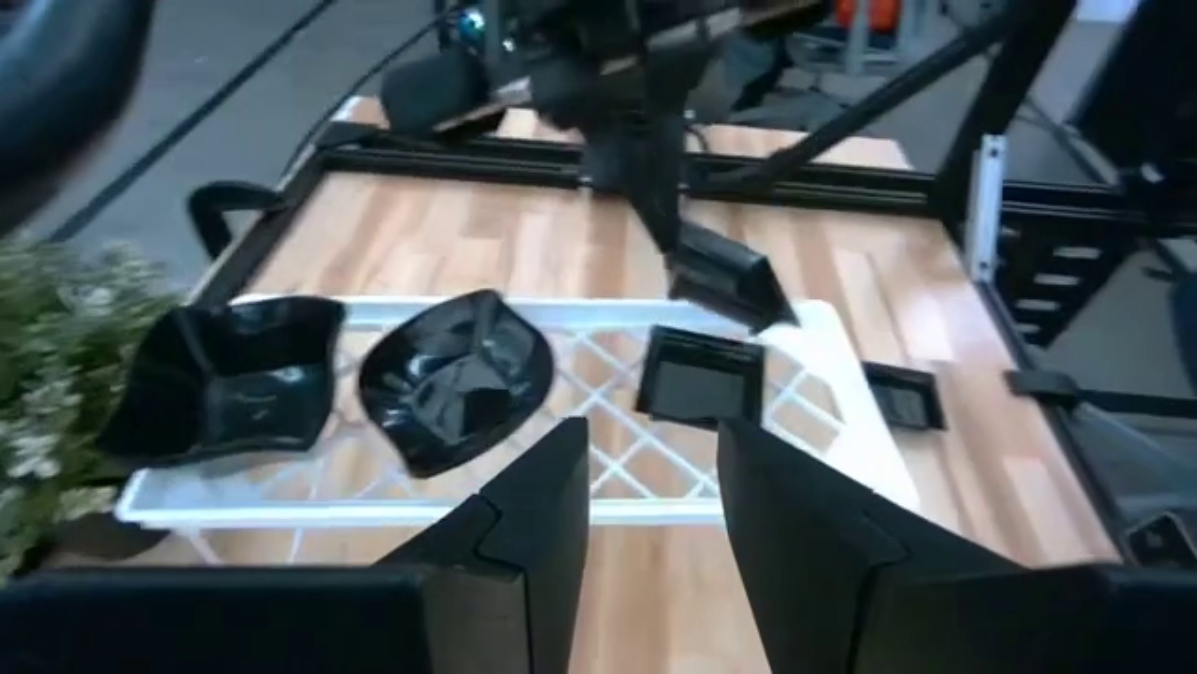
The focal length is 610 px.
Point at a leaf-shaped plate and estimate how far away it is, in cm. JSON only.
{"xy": [453, 380], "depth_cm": 28.2}
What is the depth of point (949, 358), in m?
0.55
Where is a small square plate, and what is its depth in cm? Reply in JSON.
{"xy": [702, 371], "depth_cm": 32.0}
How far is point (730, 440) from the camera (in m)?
0.10
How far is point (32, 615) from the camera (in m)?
0.04
